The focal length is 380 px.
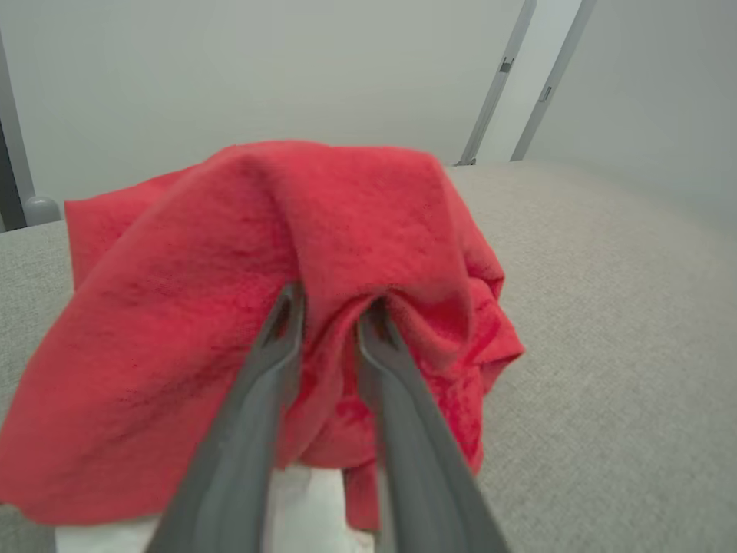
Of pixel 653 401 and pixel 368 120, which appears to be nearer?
pixel 653 401

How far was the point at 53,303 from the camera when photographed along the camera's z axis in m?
0.181

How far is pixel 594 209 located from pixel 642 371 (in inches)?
12.71

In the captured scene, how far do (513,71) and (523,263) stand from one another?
0.912 meters

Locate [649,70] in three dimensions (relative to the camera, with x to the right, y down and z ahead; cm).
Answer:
(58.9, -43.3, 81.2)

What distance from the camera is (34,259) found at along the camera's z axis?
0.209 metres

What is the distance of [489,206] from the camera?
0.426 metres

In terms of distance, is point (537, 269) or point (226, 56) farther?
point (226, 56)

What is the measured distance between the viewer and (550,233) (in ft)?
1.310

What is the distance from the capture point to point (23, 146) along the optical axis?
0.403 metres

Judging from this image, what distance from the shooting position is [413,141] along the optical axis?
0.932 meters

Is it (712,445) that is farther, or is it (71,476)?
(712,445)

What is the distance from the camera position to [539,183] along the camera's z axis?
1.774ft

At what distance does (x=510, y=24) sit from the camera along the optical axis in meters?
0.935

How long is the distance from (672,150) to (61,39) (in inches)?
42.24

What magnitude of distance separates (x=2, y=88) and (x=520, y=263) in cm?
56.9

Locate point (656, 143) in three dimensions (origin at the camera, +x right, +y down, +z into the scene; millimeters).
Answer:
(612, -285, 837)
